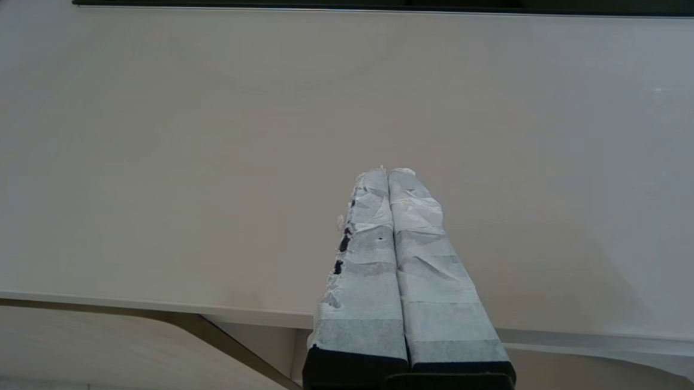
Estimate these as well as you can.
Question: Of the two, the point at (x=491, y=269) and the bare counter at (x=150, y=163), which is closest to the camera? Tell me briefly.
Answer: The nearer one is the point at (x=491, y=269).

Question: If I drew a straight line from the bare counter at (x=150, y=163) to the point at (x=235, y=178), how long would it be (centimetres)? Tell me briefly.
Answer: About 6.7 centimeters, straight-line.

Question: In this picture, how far from the camera is the point at (x=518, y=187) (centimetres)? Tell me briefly.
Answer: About 26.1 centimeters.

